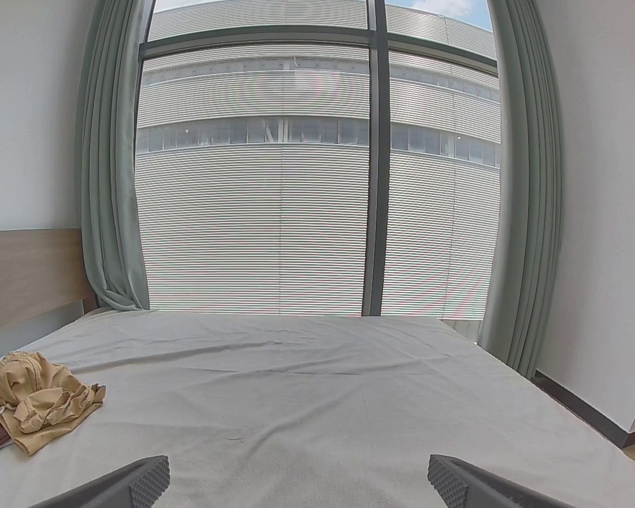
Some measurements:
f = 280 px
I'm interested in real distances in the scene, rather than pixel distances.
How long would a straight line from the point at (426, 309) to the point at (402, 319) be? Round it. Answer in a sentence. The vector from the point at (426, 309) to the point at (402, 319) has a length of 0.2 metres.
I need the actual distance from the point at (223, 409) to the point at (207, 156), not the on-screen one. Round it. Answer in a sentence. The 3D distance between the point at (223, 409) and the point at (207, 156) comes to 1.4 metres.
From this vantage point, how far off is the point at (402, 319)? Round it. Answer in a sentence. From the lens, the point at (402, 319) is about 1.4 metres away.
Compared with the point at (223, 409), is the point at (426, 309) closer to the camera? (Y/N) N
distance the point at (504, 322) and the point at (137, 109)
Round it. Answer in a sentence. The vector from the point at (504, 322) to the point at (137, 109) has a length of 2.4 metres.
